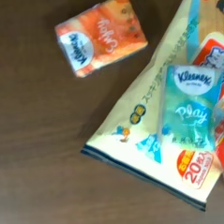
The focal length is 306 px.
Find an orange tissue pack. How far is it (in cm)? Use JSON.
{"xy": [101, 35], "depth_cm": 28.2}
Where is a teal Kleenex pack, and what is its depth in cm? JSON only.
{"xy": [188, 103], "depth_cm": 26.6}
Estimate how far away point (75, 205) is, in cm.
32.7
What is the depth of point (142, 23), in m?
0.311
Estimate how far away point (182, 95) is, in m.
0.265
